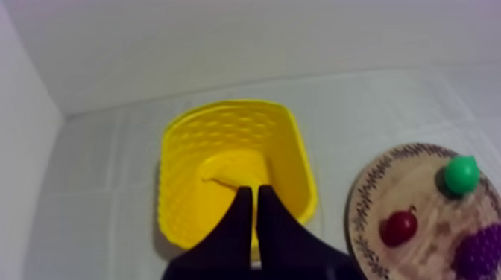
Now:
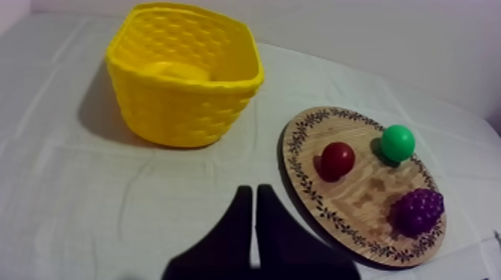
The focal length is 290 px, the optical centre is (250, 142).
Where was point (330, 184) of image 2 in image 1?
[396, 249]
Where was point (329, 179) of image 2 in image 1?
[395, 245]
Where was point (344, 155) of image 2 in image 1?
[407, 224]
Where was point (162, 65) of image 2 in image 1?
[215, 160]
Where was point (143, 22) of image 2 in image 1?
[180, 135]
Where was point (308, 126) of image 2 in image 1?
[371, 189]
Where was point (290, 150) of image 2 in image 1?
[356, 229]
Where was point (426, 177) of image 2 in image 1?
[492, 198]
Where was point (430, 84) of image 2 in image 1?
[485, 51]
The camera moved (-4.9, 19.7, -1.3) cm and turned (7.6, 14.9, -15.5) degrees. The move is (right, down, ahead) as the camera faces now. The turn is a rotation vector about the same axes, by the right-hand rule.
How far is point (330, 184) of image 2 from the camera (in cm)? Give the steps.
In image 1: (396, 249)
Lens distortion: too large to triangulate
Estimated depth ~ 40.2 cm
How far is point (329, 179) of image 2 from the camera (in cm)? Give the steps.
In image 1: (395, 245)
Lens distortion: too large to triangulate
Estimated depth ~ 40.8 cm
